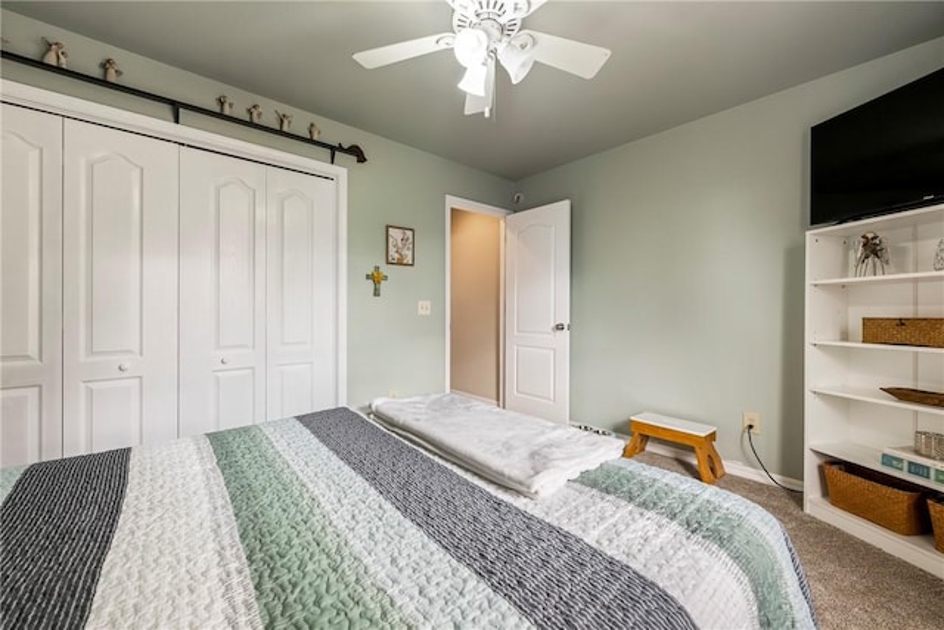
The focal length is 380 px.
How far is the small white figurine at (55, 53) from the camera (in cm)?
178.0
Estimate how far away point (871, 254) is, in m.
1.921
